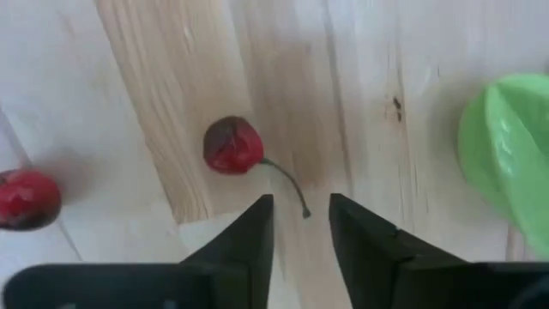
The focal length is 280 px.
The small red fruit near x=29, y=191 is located nine centimetres from the end effector's fingertips.
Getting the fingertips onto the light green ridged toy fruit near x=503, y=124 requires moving seven centimetres right, three centimetres up and zero centimetres forward.
